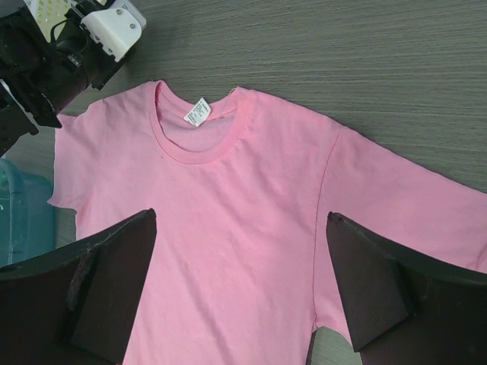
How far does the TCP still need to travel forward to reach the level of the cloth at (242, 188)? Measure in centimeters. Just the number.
15

